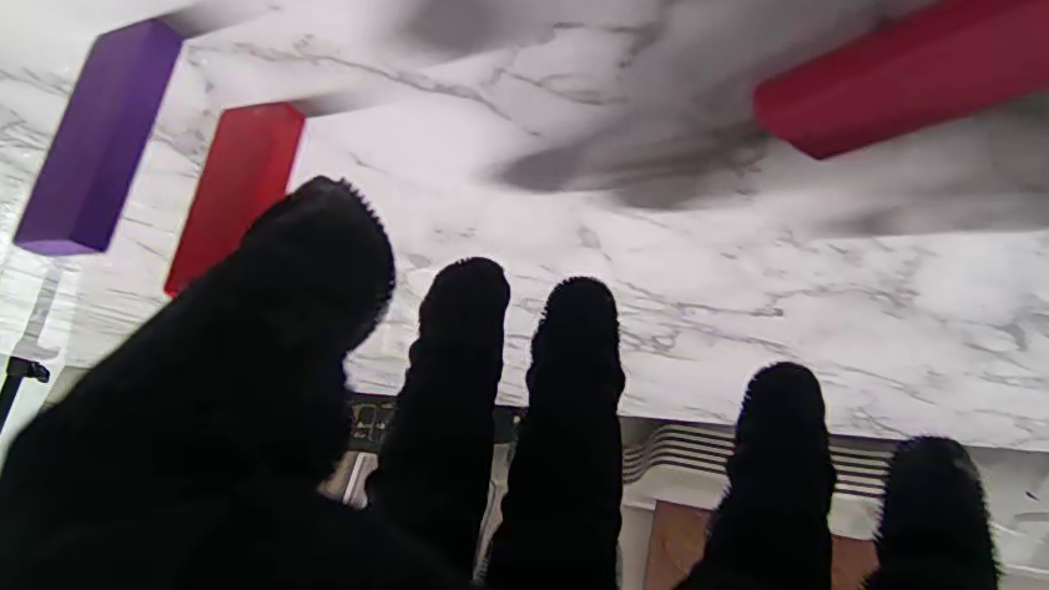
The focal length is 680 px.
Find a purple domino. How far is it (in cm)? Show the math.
Pixel: (106, 125)
Endpoints: (55, 255), (147, 20)
Apparent span = sqrt((147 - 55)^2 + (255 - 20)^2) = 252 px
True span: about 4.4 cm
Depth = focal length * true span / apparent span = 680 * 4.4 / 252 = 11.9 cm
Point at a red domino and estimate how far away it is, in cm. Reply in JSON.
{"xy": [1004, 40], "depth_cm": 8.7}
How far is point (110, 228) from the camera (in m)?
0.113
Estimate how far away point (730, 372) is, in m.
0.338
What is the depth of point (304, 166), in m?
0.174
